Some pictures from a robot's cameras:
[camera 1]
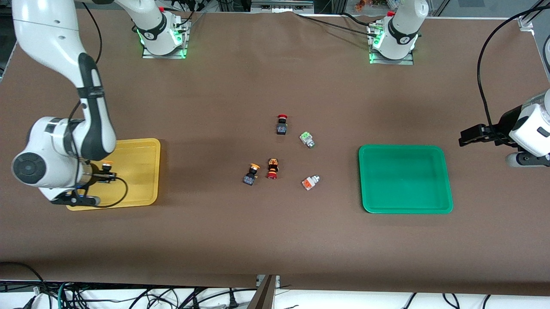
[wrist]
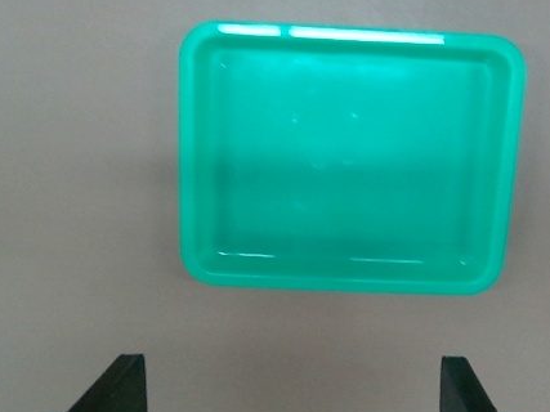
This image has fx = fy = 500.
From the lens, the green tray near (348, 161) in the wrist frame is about 52 centimetres away.
